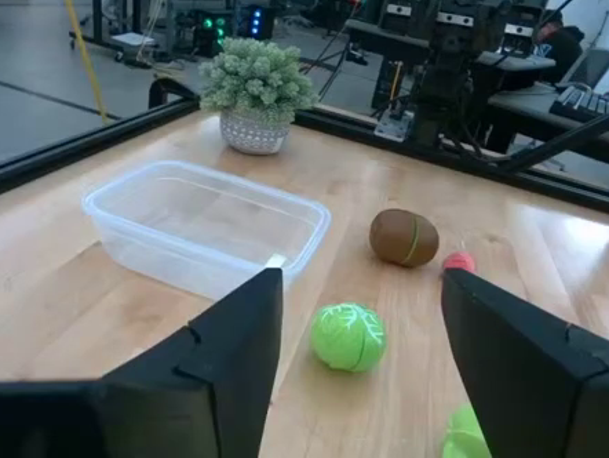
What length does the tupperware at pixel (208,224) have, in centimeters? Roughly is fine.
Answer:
17 cm, roughly.
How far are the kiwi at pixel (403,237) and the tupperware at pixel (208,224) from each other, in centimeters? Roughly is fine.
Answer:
Best guess: 18 cm.
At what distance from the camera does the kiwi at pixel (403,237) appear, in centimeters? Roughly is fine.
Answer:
I'd estimate 41 cm.
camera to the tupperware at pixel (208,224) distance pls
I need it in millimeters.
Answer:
Estimated at 420 mm.
